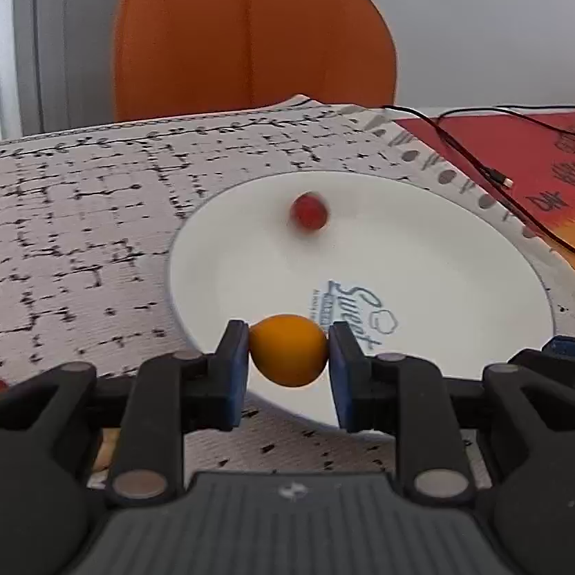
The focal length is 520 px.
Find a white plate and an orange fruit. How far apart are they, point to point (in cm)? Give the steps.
White plate: at (421, 276), depth ≈ 31.3 cm
Orange fruit: at (287, 344), depth ≈ 13.8 cm
Gap in the image plane ≈ 8.2 cm
Depth gap = 31.3 − 13.8 = 17.5 cm
Straight-line distance = √(gap in the image plane² + depth gap²) = √(8.2² + 17.5²) = 19.3 cm
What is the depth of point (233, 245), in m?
0.29
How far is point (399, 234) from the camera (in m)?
0.33
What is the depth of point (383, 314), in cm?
28.5
